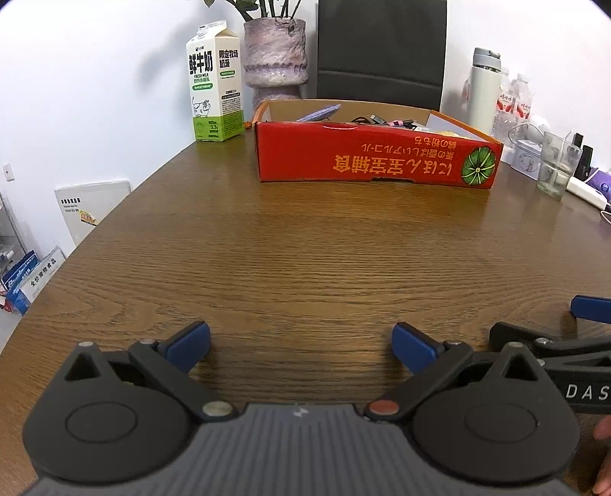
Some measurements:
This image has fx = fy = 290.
Query: Compared with the spot at pixel 88,272, is the spot at pixel 459,129 closer to the camera?
Options: No | Yes
Result: No
Query: What's the distance from my viewpoint to the spot at pixel 288,227?
Options: 0.248 meters | 1.145 meters | 0.115 meters | 0.532 meters
Result: 0.248 meters
Query: Need depth of the spot at pixel 434,248 from the camera.
Options: 0.227 meters | 0.119 meters
Result: 0.227 meters
Query: i need the depth for the spot at pixel 187,289
Options: 0.380 meters | 0.771 meters | 0.187 meters | 1.566 meters
Result: 0.187 meters
Query: Who is nearer to the camera, the spot at pixel 346,309 or the spot at pixel 201,363?
Options: the spot at pixel 201,363 | the spot at pixel 346,309
Result: the spot at pixel 201,363
Query: How far does the spot at pixel 201,363 sit from the spot at pixel 346,309?
Options: 0.093 meters | 0.203 meters
Result: 0.093 meters
